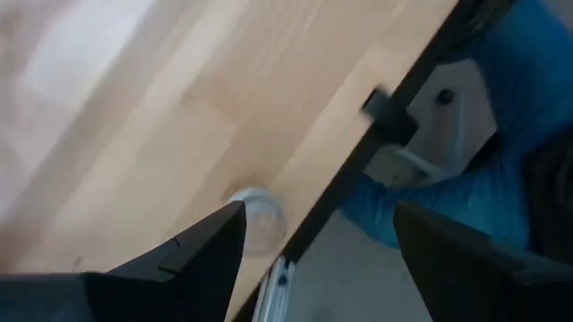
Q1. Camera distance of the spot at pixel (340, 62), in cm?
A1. 23.1 cm.

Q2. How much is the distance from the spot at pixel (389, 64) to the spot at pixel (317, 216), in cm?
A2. 14.4 cm.

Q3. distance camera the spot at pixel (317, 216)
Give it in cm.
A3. 25.7 cm.

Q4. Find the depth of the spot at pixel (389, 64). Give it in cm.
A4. 24.4 cm.

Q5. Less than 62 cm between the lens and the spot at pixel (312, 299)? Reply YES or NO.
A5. NO.

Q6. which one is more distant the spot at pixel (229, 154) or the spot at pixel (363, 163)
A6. The spot at pixel (363, 163).

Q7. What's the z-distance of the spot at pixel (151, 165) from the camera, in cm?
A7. 20.8 cm.

